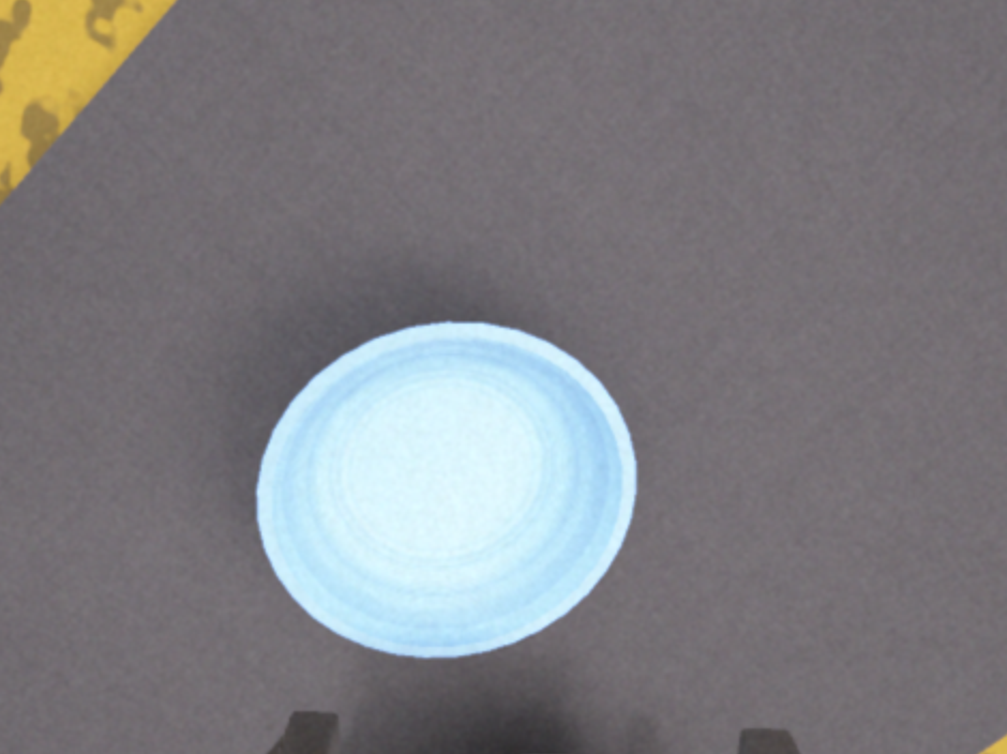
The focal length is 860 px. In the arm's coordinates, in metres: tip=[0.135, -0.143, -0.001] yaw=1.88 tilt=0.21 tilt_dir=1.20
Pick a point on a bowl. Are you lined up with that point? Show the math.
Bowl: pixel (446, 489)
Where the gripper would land: (469, 506)
Gap right in the image ~ -0.006 m
Gap up in the image ~ 0.005 m
Image right, in the arm's axes = (cos(yaw), sin(yaw)) = (cos(1.88), sin(1.88)) = (-0.304, 0.953)
Image up, in the arm's axes = (-sin(yaw), cos(yaw)) = (-0.953, -0.304)
Move = gap right * image right + gap up * image up = -0.006 * (-0.304, 0.953) + 0.005 * (-0.953, -0.304) = (-0.003, -0.007) m
Target = tip + move = (0.135, -0.143) + (-0.003, -0.007) = (0.132, -0.150) m
Distance to move = sqrt((-0.003)**2 + (-0.007)**2) = 0.008 m
Lined up (within 0.02 m)? 0.008 < 0.02, so yes
